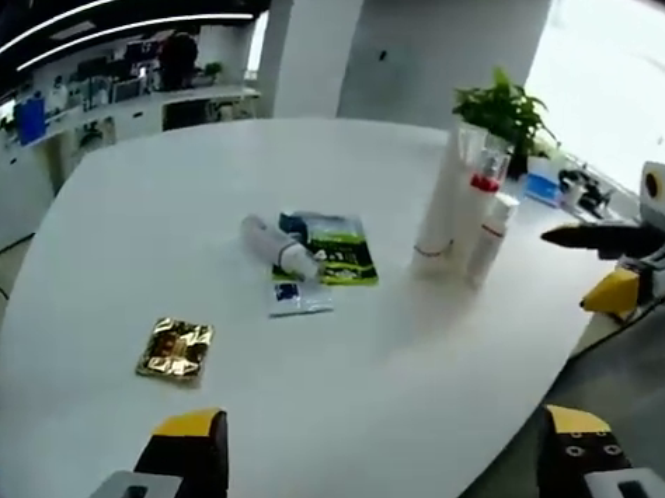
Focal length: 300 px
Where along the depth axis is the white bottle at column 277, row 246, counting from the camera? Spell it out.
thirty-two centimetres
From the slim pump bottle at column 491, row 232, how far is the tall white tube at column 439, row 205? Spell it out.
seven centimetres
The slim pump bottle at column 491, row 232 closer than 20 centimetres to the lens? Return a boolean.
false
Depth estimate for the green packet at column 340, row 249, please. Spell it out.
thirty-eight centimetres
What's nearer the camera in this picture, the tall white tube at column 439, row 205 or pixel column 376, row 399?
pixel column 376, row 399
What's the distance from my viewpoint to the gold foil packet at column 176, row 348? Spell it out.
twenty-three centimetres
